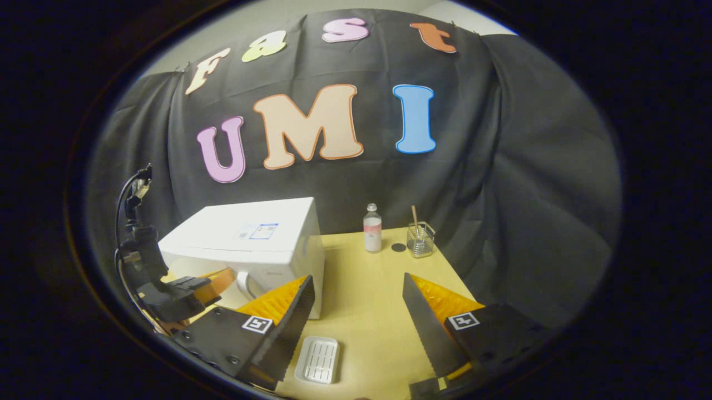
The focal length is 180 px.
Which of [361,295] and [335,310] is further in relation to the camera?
[361,295]

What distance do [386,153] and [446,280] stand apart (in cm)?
51.6

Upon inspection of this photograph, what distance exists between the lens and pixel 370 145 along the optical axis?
0.580m

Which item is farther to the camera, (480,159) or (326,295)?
(480,159)

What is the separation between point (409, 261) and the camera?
0.551m

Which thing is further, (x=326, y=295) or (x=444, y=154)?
(x=444, y=154)

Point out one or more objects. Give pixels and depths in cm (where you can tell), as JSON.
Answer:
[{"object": "white tray", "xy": [317, 360]}, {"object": "counter", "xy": [367, 300], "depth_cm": 40.9}]

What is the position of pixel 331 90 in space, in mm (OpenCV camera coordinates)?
(-83, -435, 477)

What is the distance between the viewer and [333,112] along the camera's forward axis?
0.514 m

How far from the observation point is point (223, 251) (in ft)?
0.846

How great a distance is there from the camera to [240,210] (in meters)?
0.434

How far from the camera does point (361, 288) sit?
1.496ft

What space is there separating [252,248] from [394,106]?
615 millimetres

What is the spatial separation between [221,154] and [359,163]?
1.900 feet

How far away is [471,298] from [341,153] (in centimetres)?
66.0

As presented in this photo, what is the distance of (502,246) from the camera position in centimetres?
62.6

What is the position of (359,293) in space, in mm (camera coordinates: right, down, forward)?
(8, 274, 436)

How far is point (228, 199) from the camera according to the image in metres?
0.645
